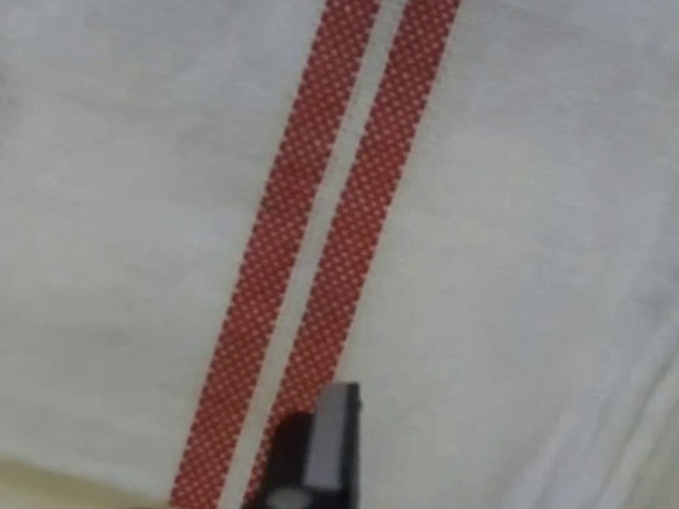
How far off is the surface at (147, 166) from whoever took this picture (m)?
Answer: Approximately 0.186 m
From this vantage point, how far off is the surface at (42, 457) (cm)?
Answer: Approximately 19.1 cm
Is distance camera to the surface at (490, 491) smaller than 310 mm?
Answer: Yep
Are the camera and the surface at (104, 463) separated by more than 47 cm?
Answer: Nope
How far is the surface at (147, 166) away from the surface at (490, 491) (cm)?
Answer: Approximately 9.5 cm
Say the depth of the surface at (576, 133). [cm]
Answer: Approximately 18.6 cm
